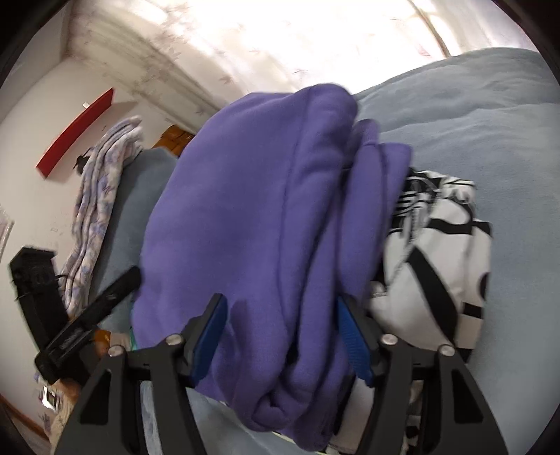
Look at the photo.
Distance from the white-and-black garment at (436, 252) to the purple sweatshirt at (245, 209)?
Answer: 12.0 centimeters or so.
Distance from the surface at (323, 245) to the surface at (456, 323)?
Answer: 9.0 centimeters or so.
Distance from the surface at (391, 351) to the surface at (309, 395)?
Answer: 5.3 centimeters or so.
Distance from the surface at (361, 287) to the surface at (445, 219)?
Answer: 7.3 centimeters or so.
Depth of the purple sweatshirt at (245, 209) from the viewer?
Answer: Somewhere near 13.1 centimeters.
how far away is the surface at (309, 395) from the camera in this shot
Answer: The depth is 8.8 centimeters.
